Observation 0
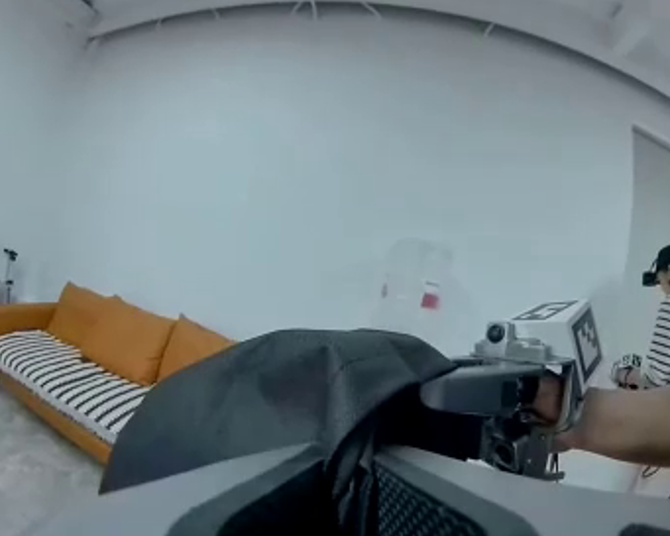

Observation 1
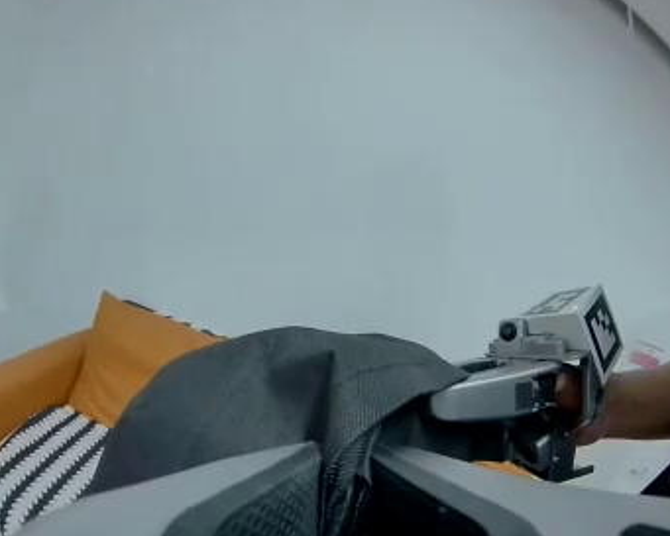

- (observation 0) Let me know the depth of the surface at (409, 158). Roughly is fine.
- 1.4 metres
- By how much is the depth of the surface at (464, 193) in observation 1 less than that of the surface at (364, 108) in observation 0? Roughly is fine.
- 0.6 metres
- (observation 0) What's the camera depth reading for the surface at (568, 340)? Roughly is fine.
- 0.2 metres
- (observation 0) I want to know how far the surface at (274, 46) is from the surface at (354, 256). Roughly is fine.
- 1.4 metres
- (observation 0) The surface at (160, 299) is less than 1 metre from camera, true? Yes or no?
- no
